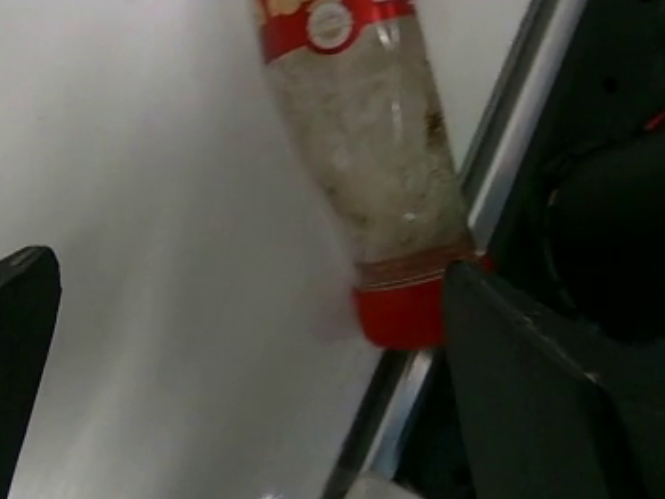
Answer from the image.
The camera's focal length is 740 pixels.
If I drew a straight line from the surface at x=336, y=232 to the surface at x=500, y=219, how long would it be? Say it as you would aloud.
Answer: six centimetres
Is the surface at x=63, y=360 or is the surface at x=500, y=219 the farther one from the camera?
Answer: the surface at x=500, y=219
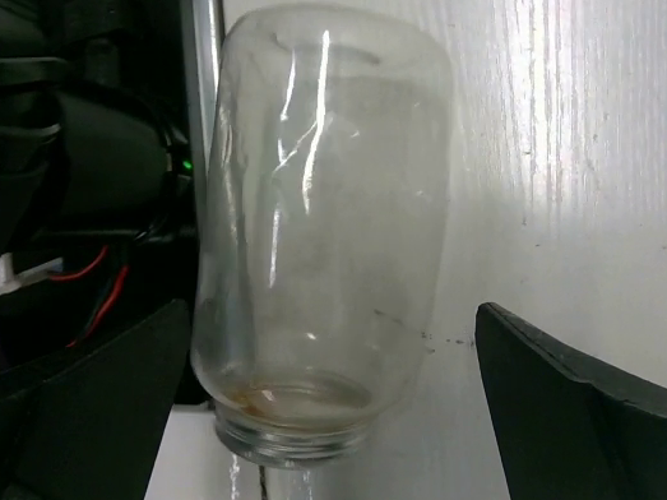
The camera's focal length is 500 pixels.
If I drew a straight line from the surface at x=4, y=112 to the surface at x=532, y=102, how long would it be? Say it as you would aloud.
Answer: fifteen centimetres
Is the surface at x=532, y=102 or is the surface at x=4, y=112 the farther one from the camera?
Answer: the surface at x=532, y=102
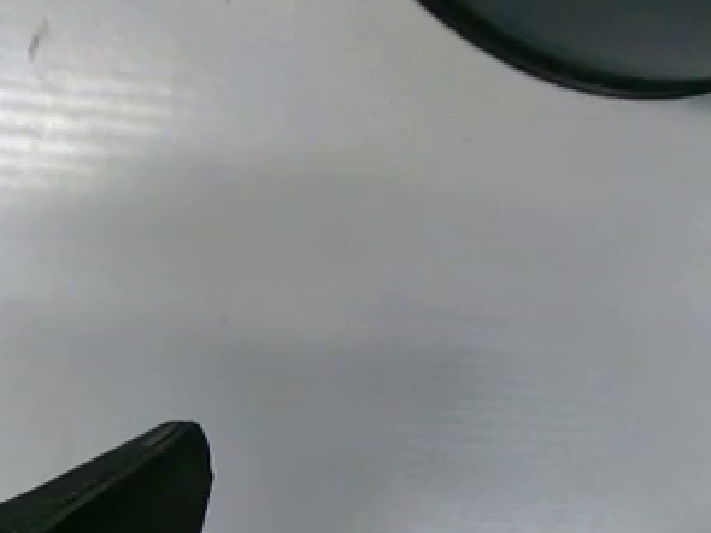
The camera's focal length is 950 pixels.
If I drew a straight line from the surface at x=439, y=47 to the surface at x=545, y=495, how long would it be? Say it as you would aloud.
Answer: fifteen centimetres
